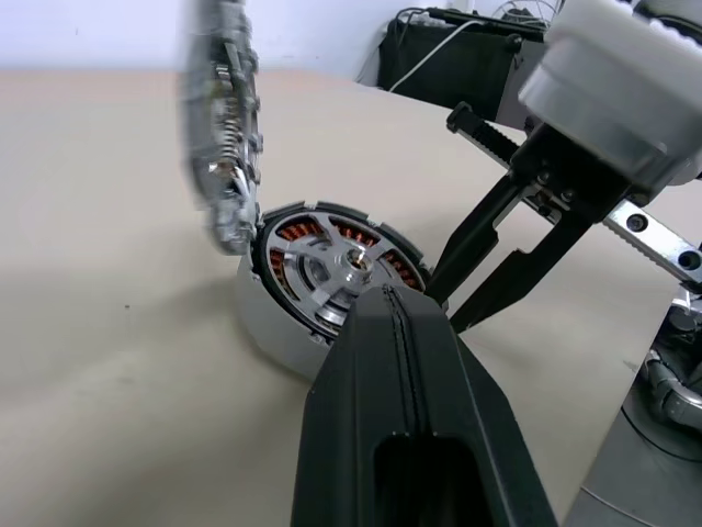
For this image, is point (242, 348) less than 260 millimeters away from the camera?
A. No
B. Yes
B. Yes
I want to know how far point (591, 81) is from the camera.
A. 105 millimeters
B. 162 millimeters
A. 105 millimeters
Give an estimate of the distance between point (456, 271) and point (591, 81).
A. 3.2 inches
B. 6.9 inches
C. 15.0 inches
A. 3.2 inches
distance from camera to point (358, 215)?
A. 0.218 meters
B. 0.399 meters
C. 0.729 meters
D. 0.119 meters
A. 0.218 meters
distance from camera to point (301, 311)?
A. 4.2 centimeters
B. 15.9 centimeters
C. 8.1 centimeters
B. 15.9 centimeters
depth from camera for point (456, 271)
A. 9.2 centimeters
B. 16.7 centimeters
B. 16.7 centimeters
